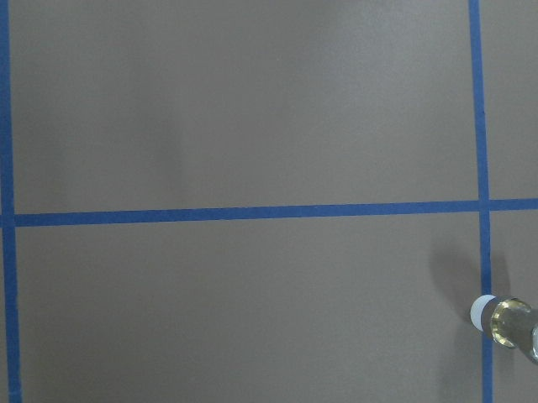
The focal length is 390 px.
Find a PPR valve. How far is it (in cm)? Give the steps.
Location: (507, 319)
Opposite edges: (499, 344), (522, 301)
Span in pixels = sqrt((522 - 499)**2 + (344 - 301)**2) = 49 px
Physical span ~ 3.9 cm
Depth = focal length * physical span / span in pixels = 390 * 3.9 / 49 = 31.0 cm
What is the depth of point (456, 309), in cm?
34.7
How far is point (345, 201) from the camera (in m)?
0.337
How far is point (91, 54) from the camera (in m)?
0.315
